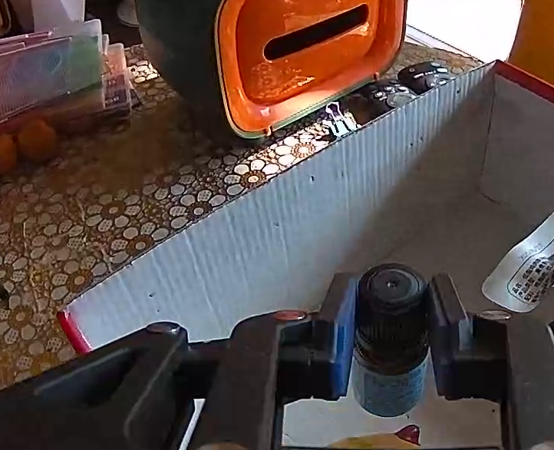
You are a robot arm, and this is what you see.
Q1. Need to know if the spot at pixel (x=344, y=40) is further from the camera than the spot at pixel (x=328, y=432).
A1. yep

Q2. Need to know if the spot at pixel (x=238, y=189) is further from the camera than the spot at pixel (x=208, y=368).
A2. yep

Q3. Need to know if the spot at pixel (x=445, y=177) is further from the camera than the spot at pixel (x=467, y=414).
A3. yep

Q4. Determine whether the spot at pixel (x=499, y=365) is positioned at a distance of less than 4.8 cm from the camera.
A4. nope

